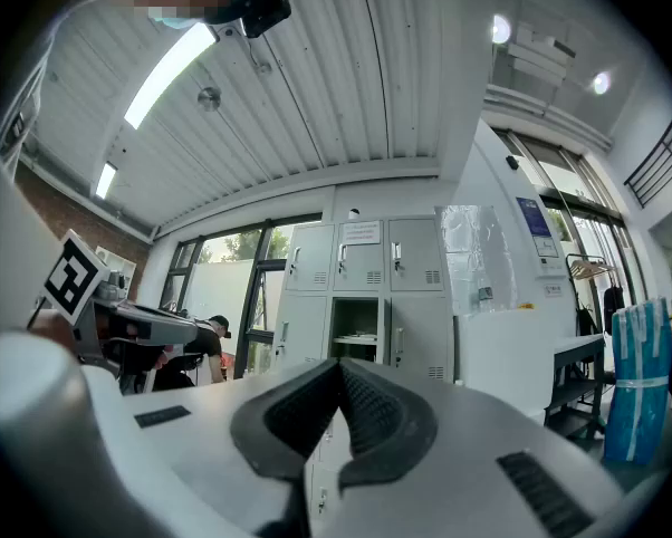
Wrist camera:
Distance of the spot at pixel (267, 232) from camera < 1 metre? No.
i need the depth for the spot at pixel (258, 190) About 1.930 metres.
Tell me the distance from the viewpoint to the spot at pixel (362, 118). About 1.222 metres.
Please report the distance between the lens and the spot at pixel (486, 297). About 0.619 metres.
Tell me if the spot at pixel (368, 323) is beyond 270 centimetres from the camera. No.
